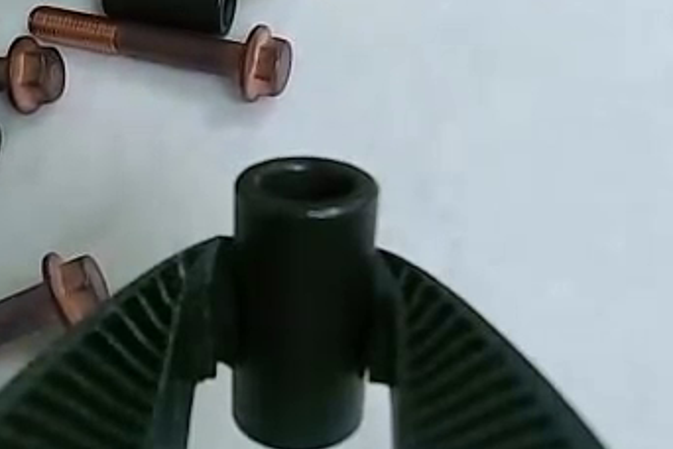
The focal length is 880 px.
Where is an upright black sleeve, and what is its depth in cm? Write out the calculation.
Position in the image: (305, 211)
Endpoints: (239, 302), (372, 307)
Span in the image = √((372 − 239)² + (307 − 302)²) = 133 px
Physical span ≈ 2.0 cm
Depth = focal length × physical span / span in the image = 880 × 2.0 / 133 = 13.2 cm
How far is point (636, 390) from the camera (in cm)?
20.3
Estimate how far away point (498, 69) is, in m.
0.243
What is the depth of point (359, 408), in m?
0.142
